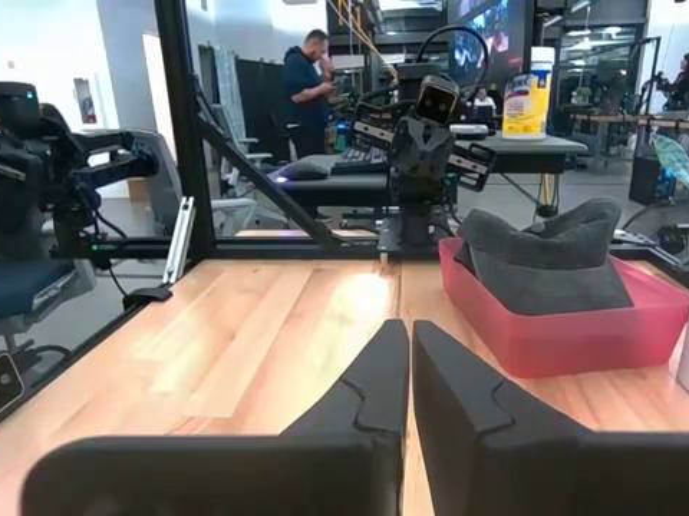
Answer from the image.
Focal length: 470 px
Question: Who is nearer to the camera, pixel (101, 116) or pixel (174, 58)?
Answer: pixel (174, 58)

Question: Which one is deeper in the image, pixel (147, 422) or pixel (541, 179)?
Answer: pixel (541, 179)

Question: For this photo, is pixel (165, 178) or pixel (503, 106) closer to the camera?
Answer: pixel (165, 178)

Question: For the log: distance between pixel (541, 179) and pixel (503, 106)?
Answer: ~0.213 m

